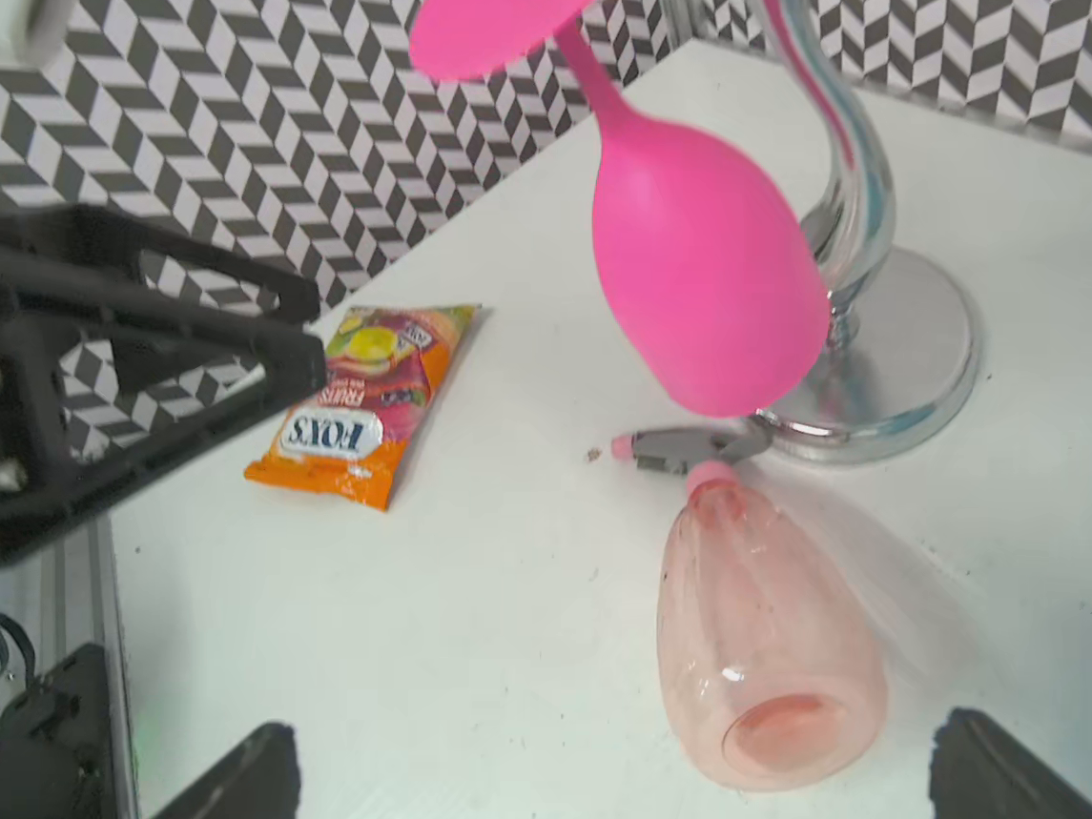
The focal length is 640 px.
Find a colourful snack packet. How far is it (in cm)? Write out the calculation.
Position in the image: (342, 439)
Opposite edges: (315, 491), (399, 309)
Apparent size = √((399 − 315)² + (491 − 309)²) = 200 px
Real size ≈ 14.5 cm
Depth = focal length × real size / apparent size = 640 × 14.5 / 200 = 46.4 cm
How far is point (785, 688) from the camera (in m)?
0.227
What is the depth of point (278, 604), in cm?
41.2
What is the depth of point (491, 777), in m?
0.312
